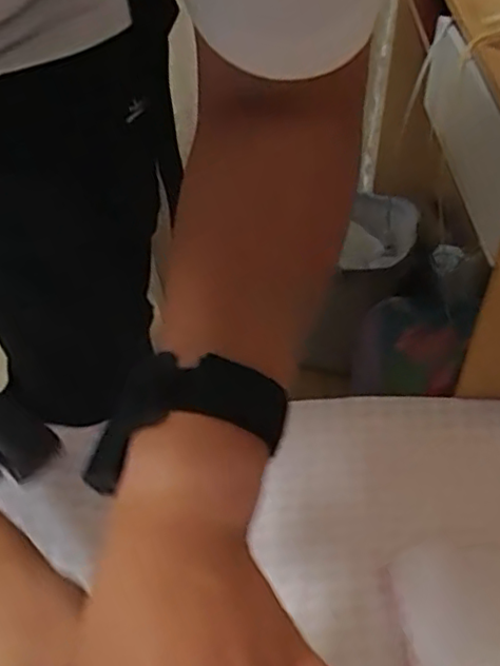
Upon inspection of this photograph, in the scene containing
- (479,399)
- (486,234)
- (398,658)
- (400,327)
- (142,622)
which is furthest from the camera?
(400,327)

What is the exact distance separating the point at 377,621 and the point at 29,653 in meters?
0.304

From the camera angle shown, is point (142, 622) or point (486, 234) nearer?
point (142, 622)

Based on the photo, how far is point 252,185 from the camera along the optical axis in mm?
328

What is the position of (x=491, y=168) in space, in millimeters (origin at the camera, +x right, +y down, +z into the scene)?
(211, -142, 560)

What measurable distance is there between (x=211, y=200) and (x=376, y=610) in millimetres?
352

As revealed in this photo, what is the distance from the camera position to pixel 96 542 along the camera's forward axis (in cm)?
41.7

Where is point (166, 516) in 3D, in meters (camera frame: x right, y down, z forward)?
(-0.034, 0.077, 0.268)

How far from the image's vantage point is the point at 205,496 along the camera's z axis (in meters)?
0.274

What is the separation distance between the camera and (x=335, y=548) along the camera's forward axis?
21.46 inches

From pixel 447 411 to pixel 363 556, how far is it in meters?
0.187

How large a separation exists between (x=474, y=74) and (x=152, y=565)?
0.571m

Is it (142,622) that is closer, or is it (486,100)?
(142,622)

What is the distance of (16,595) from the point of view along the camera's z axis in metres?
0.296

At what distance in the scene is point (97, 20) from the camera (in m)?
0.485

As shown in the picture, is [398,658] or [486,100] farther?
[486,100]

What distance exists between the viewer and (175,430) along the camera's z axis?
28.2cm

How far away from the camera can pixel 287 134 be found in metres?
0.322

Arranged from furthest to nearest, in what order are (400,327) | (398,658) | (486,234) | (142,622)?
(400,327) > (486,234) > (398,658) > (142,622)

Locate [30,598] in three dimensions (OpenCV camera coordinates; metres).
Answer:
(-0.098, 0.120, 0.295)

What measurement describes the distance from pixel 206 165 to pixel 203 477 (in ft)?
0.534

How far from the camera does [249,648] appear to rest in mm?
249

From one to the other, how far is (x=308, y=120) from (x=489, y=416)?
1.397 feet
